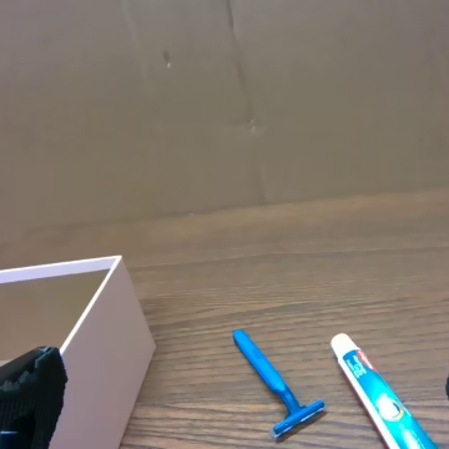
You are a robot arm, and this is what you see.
quick one: wrist camera frame, up or down for the fingers to point at the toothpaste at pixel (377, 398)
Tell me briefly.

Down, in the camera frame.

How far do I need to slide sideways to line up with the toothpaste at pixel (377, 398)? No need to be exact. Tell me briefly.

Looks like 84 millimetres to the right.

How much approach distance remains between the fingertips and the toothpaste at pixel (377, 398)? No need to be exact. Tell me briefly.

126 millimetres from the fingertips.

